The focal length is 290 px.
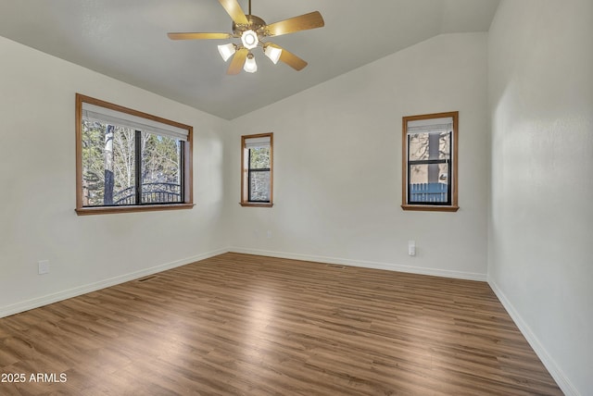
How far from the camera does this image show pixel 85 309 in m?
2.79

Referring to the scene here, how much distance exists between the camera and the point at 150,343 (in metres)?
2.15

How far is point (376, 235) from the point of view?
427 centimetres

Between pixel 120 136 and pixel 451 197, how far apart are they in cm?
444

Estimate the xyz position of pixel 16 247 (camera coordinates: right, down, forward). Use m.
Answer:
(-2.62, 0.46, 2.69)

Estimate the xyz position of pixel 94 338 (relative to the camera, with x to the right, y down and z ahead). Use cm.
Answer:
(-155, 108, 222)

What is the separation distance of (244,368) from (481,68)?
13.8 ft

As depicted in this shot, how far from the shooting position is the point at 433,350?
205cm

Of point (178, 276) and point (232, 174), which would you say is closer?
point (178, 276)

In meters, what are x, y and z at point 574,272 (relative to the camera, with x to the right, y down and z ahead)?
(1.49, 0.40, 1.54)

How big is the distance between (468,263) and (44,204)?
16.1 feet

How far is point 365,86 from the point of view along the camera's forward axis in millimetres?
4312

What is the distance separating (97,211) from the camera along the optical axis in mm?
3342

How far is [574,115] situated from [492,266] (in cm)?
239

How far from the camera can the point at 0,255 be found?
259 centimetres

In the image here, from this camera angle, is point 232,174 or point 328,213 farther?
point 232,174

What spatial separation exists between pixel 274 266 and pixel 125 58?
3258 millimetres

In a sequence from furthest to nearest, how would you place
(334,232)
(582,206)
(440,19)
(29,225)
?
(334,232) > (440,19) > (29,225) > (582,206)

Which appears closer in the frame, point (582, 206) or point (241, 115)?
point (582, 206)

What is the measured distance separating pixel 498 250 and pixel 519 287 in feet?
2.71

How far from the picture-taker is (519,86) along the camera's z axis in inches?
95.6

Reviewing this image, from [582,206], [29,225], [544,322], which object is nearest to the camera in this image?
[582,206]

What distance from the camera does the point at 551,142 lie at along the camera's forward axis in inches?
72.5
